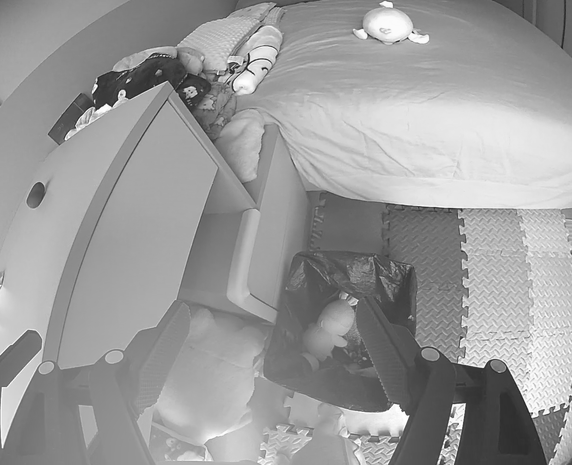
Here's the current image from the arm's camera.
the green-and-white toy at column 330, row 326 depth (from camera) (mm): 704
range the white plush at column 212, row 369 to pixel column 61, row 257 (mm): 555
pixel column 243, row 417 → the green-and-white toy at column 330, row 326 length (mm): 403
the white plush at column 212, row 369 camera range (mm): 615
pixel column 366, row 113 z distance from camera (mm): 590
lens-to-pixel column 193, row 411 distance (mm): 561
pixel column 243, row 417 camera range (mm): 658
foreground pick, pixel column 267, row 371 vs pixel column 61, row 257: pixel column 61, row 257
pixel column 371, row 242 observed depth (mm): 888
